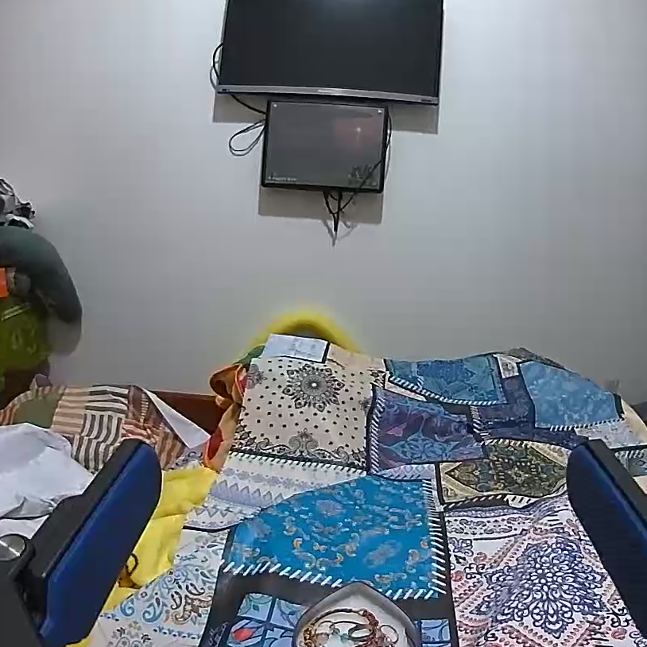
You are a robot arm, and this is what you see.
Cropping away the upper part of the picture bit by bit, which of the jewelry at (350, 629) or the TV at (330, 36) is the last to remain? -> the jewelry
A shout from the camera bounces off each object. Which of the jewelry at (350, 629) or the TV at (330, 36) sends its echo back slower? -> the TV
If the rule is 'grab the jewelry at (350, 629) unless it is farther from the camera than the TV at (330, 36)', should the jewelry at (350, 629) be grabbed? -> yes
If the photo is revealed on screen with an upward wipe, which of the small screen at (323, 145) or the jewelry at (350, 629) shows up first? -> the jewelry
